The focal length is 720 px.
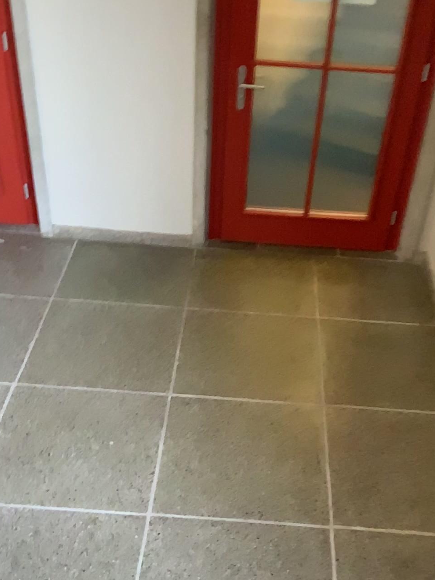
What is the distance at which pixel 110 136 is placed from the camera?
4.10m

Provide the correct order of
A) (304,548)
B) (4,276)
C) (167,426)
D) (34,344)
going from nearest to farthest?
(304,548) → (167,426) → (34,344) → (4,276)

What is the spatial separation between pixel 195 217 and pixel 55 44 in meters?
1.22

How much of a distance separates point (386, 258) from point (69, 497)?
2.46 m

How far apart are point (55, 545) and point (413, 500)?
1432mm

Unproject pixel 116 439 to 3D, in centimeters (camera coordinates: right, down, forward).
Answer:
(-44, 65, 313)

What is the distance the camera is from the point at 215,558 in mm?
2668

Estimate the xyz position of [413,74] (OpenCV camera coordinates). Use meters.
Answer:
(1.03, -1.13, 3.79)

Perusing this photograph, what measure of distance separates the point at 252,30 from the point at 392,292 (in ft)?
5.32

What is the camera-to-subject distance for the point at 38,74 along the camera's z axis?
392cm

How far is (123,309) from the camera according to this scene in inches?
153

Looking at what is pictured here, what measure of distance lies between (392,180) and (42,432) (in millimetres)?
2403

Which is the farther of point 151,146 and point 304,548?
point 151,146

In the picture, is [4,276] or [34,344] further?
[4,276]

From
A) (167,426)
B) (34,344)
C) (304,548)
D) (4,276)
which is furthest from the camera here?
(4,276)

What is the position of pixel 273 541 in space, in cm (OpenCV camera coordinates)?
(22, 97, 274)

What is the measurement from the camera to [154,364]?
3534mm

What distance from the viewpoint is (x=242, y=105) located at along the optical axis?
13.1 ft

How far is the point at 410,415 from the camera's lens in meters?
3.30

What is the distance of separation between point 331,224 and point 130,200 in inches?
48.3

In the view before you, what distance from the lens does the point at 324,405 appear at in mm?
3346

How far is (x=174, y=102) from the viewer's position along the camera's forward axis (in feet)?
13.0
